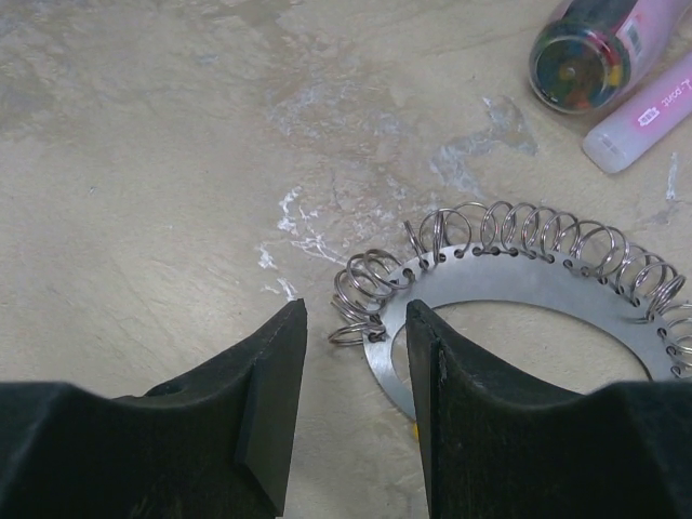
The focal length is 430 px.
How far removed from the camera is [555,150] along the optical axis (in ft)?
0.670

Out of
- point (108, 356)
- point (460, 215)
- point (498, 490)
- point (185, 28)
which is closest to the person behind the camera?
point (498, 490)

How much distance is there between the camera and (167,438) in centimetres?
4.9

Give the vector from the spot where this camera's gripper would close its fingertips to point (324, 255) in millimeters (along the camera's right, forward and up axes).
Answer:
(-11, 34, 20)

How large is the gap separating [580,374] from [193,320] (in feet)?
0.530

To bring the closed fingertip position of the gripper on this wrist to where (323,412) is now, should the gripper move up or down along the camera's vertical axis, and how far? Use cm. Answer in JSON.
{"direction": "down", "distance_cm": 4.2}

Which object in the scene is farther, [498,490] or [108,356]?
[108,356]

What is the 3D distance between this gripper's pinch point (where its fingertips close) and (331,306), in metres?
0.030

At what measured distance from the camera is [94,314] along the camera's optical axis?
173mm

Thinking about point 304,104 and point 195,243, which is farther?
point 304,104

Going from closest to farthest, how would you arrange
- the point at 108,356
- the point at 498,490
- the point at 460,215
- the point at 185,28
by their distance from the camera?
the point at 498,490 → the point at 108,356 → the point at 460,215 → the point at 185,28

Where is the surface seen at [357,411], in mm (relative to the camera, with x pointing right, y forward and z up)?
(2, 167, -58)

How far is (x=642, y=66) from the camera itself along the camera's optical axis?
0.179 metres

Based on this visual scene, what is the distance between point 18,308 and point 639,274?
0.266 metres

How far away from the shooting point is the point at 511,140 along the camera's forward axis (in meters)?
0.205

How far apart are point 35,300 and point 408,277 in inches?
6.12

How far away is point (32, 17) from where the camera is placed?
212mm

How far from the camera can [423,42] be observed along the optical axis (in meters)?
0.219

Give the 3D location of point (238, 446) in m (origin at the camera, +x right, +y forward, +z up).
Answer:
(-0.019, 0.071, -0.030)

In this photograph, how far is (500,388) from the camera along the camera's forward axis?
72 millimetres

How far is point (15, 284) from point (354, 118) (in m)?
0.164

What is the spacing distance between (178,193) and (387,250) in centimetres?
9.7

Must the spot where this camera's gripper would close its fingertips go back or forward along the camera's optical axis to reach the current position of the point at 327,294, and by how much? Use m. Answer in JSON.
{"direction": "forward", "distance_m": 0.030}

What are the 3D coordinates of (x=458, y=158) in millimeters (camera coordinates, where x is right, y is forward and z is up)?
(50, 200, 50)

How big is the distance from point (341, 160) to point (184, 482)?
0.162 metres

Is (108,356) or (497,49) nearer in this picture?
(108,356)

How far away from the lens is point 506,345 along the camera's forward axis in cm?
17.7
